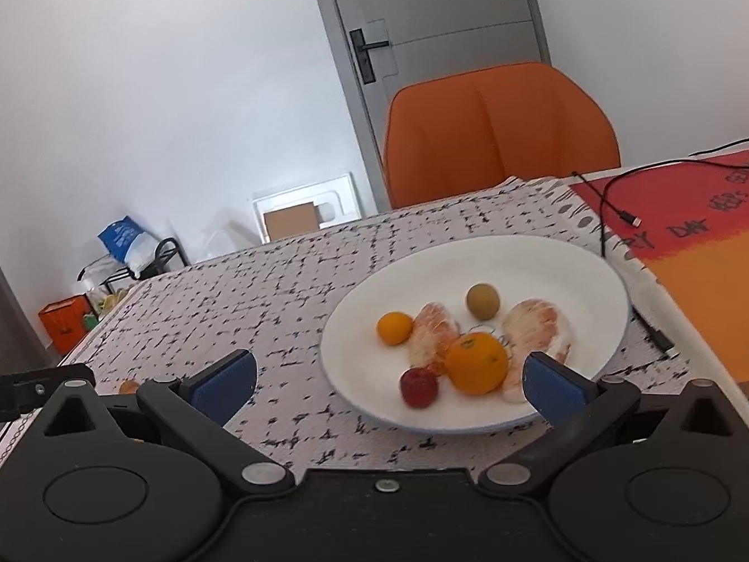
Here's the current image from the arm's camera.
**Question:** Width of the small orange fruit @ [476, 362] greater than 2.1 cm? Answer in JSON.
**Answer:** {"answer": true}

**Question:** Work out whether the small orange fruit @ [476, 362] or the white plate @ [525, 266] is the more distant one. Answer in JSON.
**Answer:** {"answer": "white plate"}

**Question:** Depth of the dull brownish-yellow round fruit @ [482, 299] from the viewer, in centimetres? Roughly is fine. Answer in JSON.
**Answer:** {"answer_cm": 30}

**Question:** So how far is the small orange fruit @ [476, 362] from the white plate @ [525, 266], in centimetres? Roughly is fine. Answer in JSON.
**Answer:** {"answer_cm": 12}

